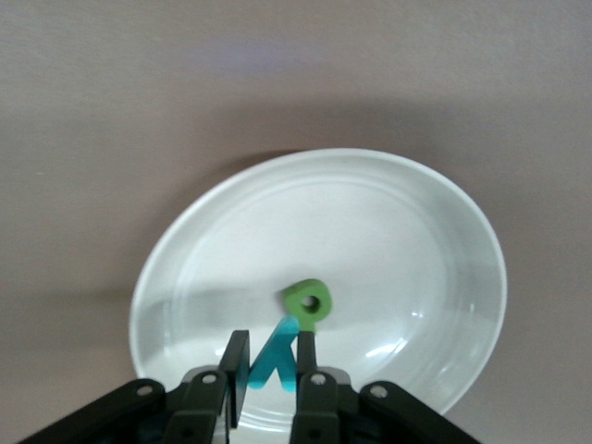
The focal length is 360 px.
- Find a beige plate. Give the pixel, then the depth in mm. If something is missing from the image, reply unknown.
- (435, 240), 195 mm
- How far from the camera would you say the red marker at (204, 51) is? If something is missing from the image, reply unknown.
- unknown
